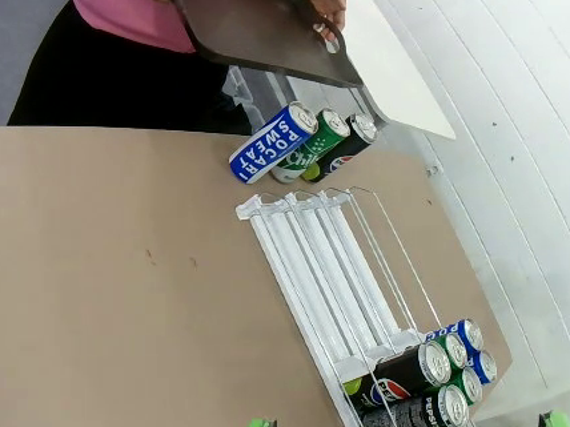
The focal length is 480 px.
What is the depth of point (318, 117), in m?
0.641
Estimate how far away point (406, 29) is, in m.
2.111
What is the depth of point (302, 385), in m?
0.590
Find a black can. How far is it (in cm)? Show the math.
Location: (361, 125)
Opposite edges: (319, 180), (369, 118)
Span in pixels = sqrt((369 - 319)^2 + (180 - 118)^2) = 80 px
Real span: about 12.9 cm
Depth = focal length * real span / span in pixels = 480 * 12.9 / 80 = 77.4 cm
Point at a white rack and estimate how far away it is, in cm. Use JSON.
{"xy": [341, 310], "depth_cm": 69.9}
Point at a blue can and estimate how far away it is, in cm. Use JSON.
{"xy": [293, 124], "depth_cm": 59.9}
